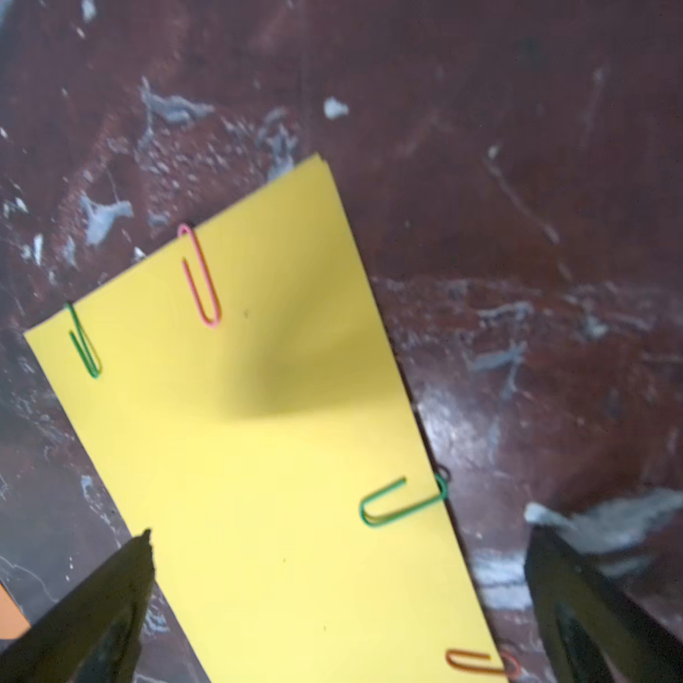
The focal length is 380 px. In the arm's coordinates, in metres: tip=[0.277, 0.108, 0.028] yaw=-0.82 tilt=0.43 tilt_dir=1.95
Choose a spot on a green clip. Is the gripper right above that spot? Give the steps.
Green clip: pixel (374, 520)
Where the gripper would land: (370, 501)
Error right in the image ≈ 0.002 m
Error up in the image ≈ -0.007 m
Image right, in the arm's axes = (cos(yaw), sin(yaw)) = (cos(-0.82), sin(-0.82)) = (0.682, -0.731)
Image up, in the arm's axes = (-sin(yaw), cos(yaw)) = (0.731, 0.682)
Move = error right × image right + error up × image up = 0.002 × (0.682, -0.731) + (-0.007) × (0.731, 0.682) = (-0.004, -0.006) m
New position = tip + move = (0.277, 0.108) + (-0.004, -0.006) = (0.273, 0.102) m
Length of the move = √((-0.004)² + (-0.006)²) = 0.007 m
Lined up (within 0.02 m)? 0.007 < 0.02, so yes
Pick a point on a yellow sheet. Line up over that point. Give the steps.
Yellow sheet: pixel (245, 425)
Where the gripper would land: (370, 501)
Error right in the image ≈ -0.042 m
Error up in the image ≈ 0.013 m
Image right, in the arm's axes = (cos(yaw), sin(yaw)) = (cos(-0.82), sin(-0.82)) = (0.682, -0.731)
Image up, in the arm's axes = (-sin(yaw), cos(yaw)) = (0.731, 0.682)
Move = error right × image right + error up × image up = -0.042 × (0.682, -0.731) + 0.013 × (0.731, 0.682) = (-0.019, 0.040) m
New position = tip + move = (0.277, 0.108) + (-0.019, 0.040) = (0.258, 0.148) m
Length of the move = √((-0.019)² + 0.040²) = 0.044 m
Lined up before moving (within 0.02 m)? 0.044 ≥ 0.02, so no
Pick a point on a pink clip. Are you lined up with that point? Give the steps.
Pink clip: pixel (185, 229)
Where the gripper would land: (370, 501)
Error right in the image ≈ -0.056 m
Error up in the image ≈ 0.070 m
Image right, in the arm's axes = (cos(yaw), sin(yaw)) = (cos(-0.82), sin(-0.82)) = (0.682, -0.731)
Image up, in the arm's axes = (-sin(yaw), cos(yaw)) = (0.731, 0.682)
Move = error right × image right + error up × image up = -0.056 × (0.682, -0.731) + 0.070 × (0.731, 0.682) = (0.013, 0.089) m
New position = tip + move = (0.277, 0.108) + (0.013, 0.089) = (0.290, 0.197) m
Length of the move = √(0.013² + 0.089²) = 0.090 m
Lined up (within 0.02 m)? 0.090 ≥ 0.02, so no
